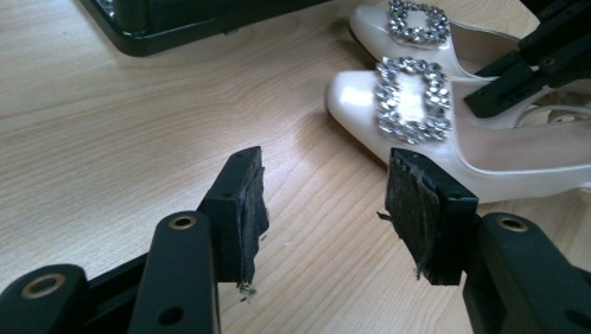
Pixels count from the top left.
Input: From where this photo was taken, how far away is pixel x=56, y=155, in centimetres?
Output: 13 cm.
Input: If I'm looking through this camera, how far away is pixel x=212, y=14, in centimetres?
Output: 19 cm.
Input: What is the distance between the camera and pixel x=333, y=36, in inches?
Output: 9 in.
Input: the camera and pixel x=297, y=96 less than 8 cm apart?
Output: No.
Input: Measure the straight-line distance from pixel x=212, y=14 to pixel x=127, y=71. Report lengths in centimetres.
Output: 6 cm.
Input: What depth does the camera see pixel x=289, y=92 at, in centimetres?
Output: 20 cm.
